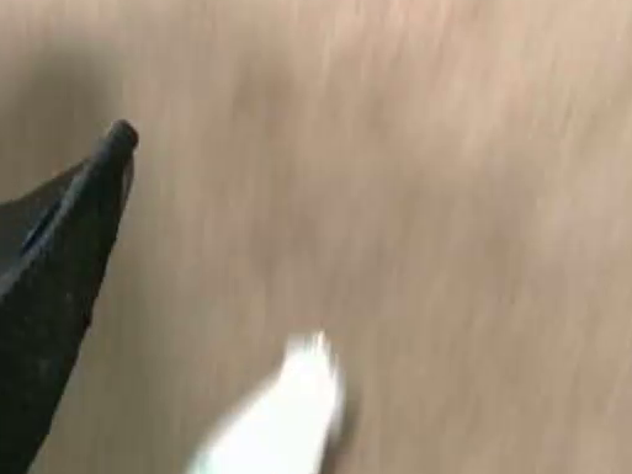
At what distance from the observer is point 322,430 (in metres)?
0.246

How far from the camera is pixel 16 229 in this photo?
0.093 m

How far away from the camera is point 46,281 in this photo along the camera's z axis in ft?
0.295

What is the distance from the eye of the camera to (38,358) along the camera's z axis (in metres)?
0.089

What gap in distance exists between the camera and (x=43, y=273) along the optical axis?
3.52 inches

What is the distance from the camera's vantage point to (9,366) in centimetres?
8.3

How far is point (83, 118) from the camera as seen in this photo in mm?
378

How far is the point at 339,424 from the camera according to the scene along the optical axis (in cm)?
26.0

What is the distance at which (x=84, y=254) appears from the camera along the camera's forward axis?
3.97 inches
